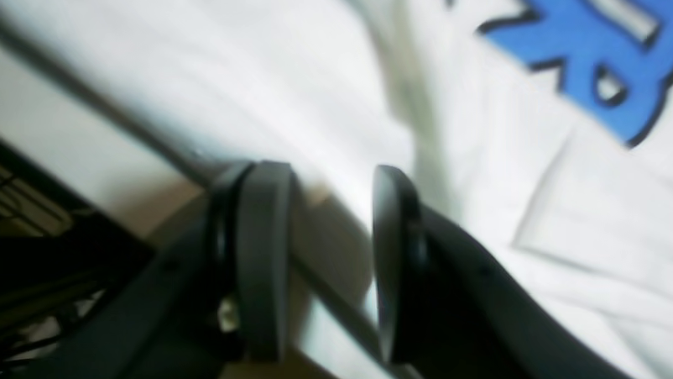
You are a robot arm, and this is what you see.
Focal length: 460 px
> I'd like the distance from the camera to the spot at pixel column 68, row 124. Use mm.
120
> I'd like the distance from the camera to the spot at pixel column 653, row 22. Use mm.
173
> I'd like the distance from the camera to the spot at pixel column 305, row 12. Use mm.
139
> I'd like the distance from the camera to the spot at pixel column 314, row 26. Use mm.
140
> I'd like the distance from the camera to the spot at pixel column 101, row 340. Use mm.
63
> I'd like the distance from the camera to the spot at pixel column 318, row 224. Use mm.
127
